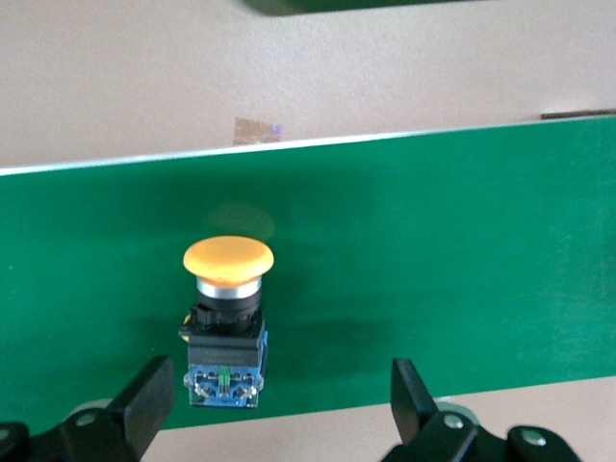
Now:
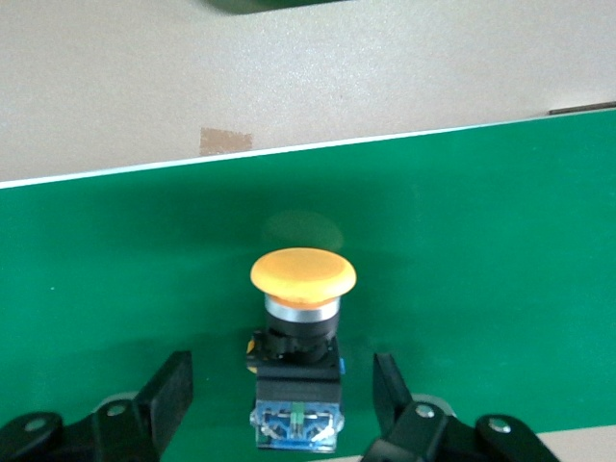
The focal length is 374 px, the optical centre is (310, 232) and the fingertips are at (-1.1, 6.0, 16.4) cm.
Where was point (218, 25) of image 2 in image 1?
[256, 25]
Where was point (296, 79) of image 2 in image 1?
[324, 77]
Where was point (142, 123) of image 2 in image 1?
[182, 112]
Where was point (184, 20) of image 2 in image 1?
[224, 20]
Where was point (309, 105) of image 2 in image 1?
[334, 101]
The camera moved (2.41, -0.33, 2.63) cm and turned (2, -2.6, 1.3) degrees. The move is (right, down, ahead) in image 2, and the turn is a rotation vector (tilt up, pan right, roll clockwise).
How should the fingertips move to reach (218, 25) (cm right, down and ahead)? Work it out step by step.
Same point in image 1: (256, 25)
Lens distortion: small
Corrected for the turn = (256, 25) rotated by (-2, 2.6, -1.3) degrees = (270, 44)
Disparity in x = 270 - 218 = 52 px
Pixels from centre = 270 - 310 = -40 px
Depth = (focal length * move right - pixels from centre * move ahead) / disparity = (374 * 2.41 - (-40) * 2.63) / 52 = (901.34 - (-105.2)) / 52 = 1006.54 / 52 = 19.4 cm
Right of the camera ≈ -4.8 cm
Down from the camera ≈ -10.9 cm
From the fingertips = (right, down, depth) - fingertips = (-4.8, -10.9, 19.4) - (-1.1, 6.0, 16.4) = (-3.7, -16.9, 3.0) cm
If I closed now, would that point be between the fingertips? no
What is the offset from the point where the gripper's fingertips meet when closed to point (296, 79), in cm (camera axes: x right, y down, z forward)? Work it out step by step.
Same point in image 1: (324, 77)
Lens distortion: small
Corrected for the turn = (324, 77) rotated by (-2, 2.6, -1.3) degrees = (337, 91)
Disparity in x = 337 - 296 = 41 px
Pixels from centre = 337 - 310 = 27 px
Depth = (focal length * move right - pixels from centre * move ahead) / disparity = (374 * 2.41 - 27 * 2.63) / 41 = (901.34 - 71.01) / 41 = 830.33 / 41 = 20.3 cm
Right of the camera = (x - centre x) * depth / focal length = (296 - 310) * 20.3 / 374 = -0.8 cm
Down from the camera = (y - centre y) * depth / focal length = (79 - 232) * 20.3 / 374 = -8.3 cm
From the fingertips = (right, down, depth) - fingertips = (-0.8, -8.3, 20.3) - (-1.1, 6.0, 16.4) = (0.3, -14.3, 3.9) cm
If I closed now, would that point be between the fingertips? no
